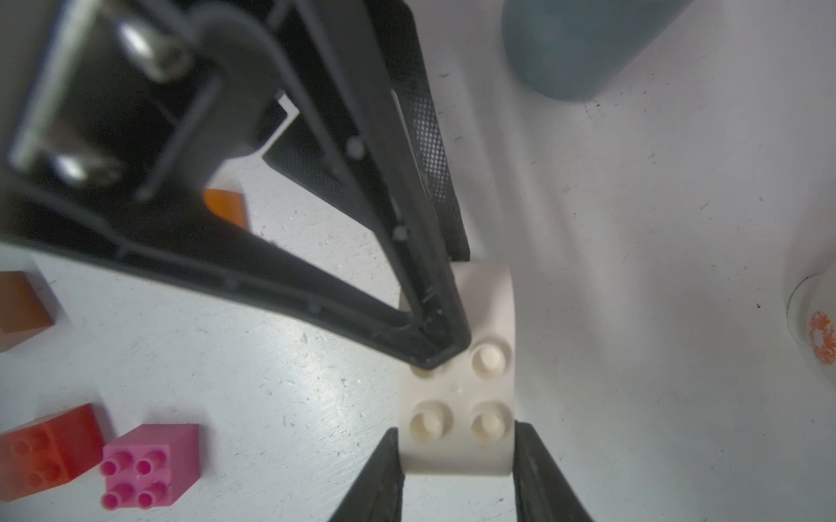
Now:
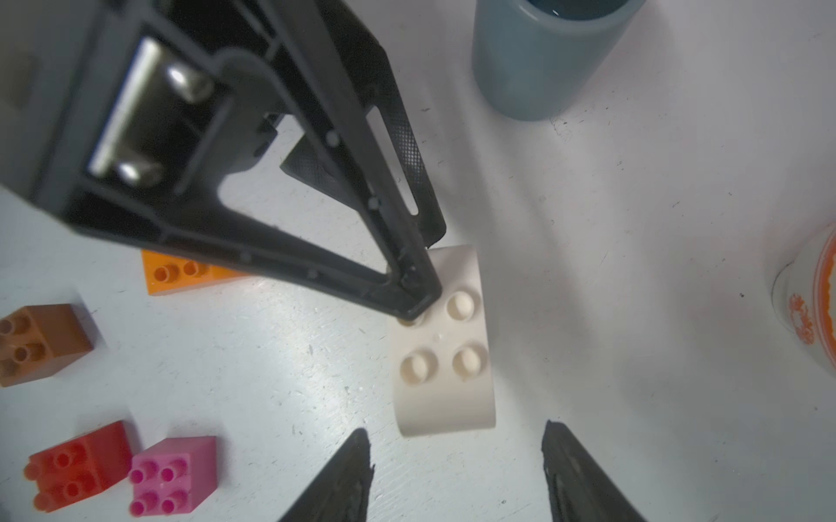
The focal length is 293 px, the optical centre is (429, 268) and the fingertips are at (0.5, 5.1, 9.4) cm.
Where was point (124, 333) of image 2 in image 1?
[90, 308]
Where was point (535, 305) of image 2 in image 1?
[549, 304]
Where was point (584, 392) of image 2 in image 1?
[590, 396]
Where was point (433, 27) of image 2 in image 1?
out of view
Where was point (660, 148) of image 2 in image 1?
[695, 143]
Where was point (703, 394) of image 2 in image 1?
[707, 403]
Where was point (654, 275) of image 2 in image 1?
[673, 280]
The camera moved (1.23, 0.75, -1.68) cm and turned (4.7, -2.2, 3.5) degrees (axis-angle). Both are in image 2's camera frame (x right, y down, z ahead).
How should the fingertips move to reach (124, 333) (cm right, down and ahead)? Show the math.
In image 1: (90, 308)
Lens distortion: small, but non-square pixels can throw off triangulation
Depth by eye ~ 18.2 cm
Right of the camera ~ -19.1 cm
Down from the camera ~ 3.8 cm
From the fingertips = (right, down, depth) - fingertips = (-19.1, 3.8, 18.2) - (0.5, 5.1, 9.4) = (-19.6, -1.3, 8.8) cm
Between the fingers? no
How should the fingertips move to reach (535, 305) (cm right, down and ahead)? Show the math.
In image 1: (549, 304)
Lens distortion: small
With the camera's turn undone = (549, 304) rotated by (-4.7, 2.2, -3.5) degrees = (567, 322)
Disparity in x = 567 - 535 = 32 px
Pixels from centre = 567 - 429 = 138 px
Depth = (focal length * move right - pixels from centre * move ahead) / disparity = (293 * 1.23 - 138 * (-1.68)) / 32 = (360.39 - (-231.84)) / 32 = 592.23 / 32 = 18.5 cm
Right of the camera = (x - centre x) * depth / focal length = (535 - 429) * 18.5 / 293 = 6.7 cm
Down from the camera = (y - centre y) * depth / focal length = (305 - 268) * 18.5 / 293 = 2.3 cm
From the fingertips = (right, down, depth) - fingertips = (6.7, 2.3, 18.5) - (0.5, 5.1, 9.4) = (6.2, -2.8, 9.1) cm
Between the fingers? no
